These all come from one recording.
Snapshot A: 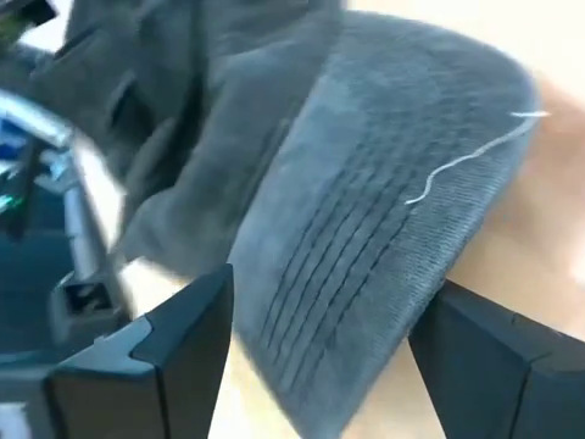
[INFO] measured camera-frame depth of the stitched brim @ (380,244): 4in
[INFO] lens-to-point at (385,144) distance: 4in
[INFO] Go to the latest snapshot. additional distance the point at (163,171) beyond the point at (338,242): 4in
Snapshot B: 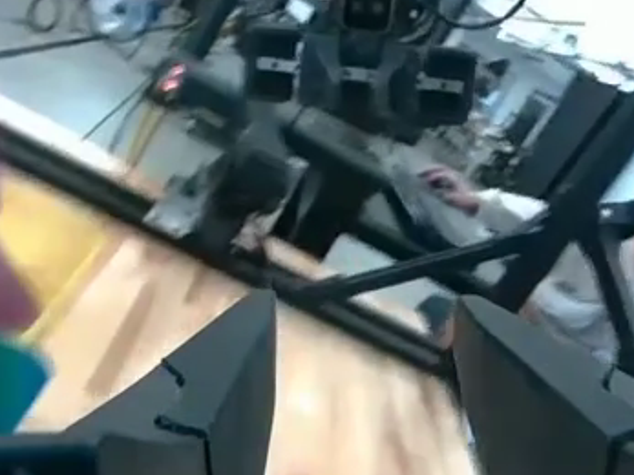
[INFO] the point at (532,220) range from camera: 29in
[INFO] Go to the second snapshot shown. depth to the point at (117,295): 22in
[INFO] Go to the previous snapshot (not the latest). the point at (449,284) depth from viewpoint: 4in
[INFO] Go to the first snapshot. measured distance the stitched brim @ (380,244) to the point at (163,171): 6in
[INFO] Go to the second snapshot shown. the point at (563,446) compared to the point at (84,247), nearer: the point at (563,446)
